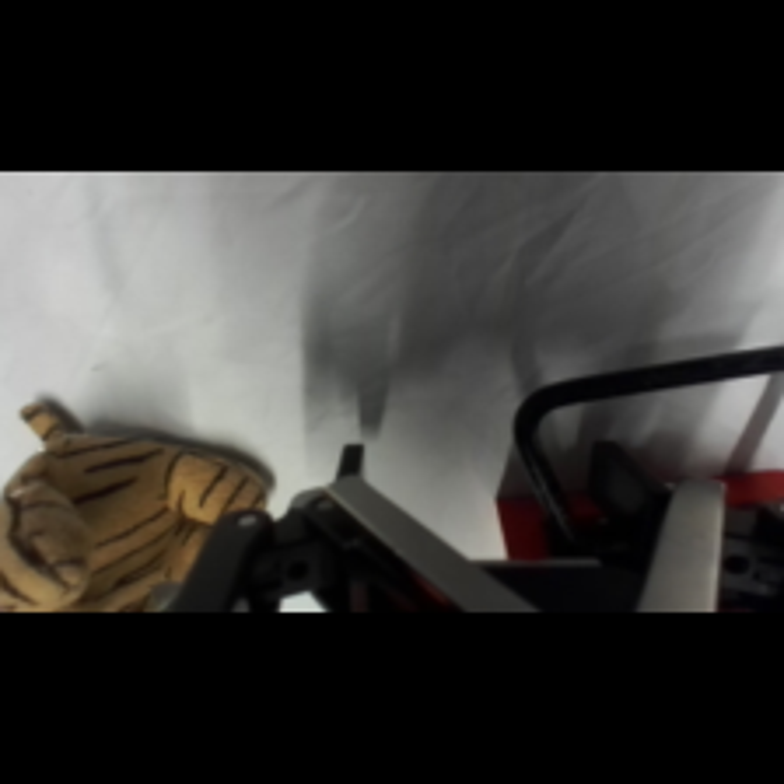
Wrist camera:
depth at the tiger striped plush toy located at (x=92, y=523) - 6.0 inches
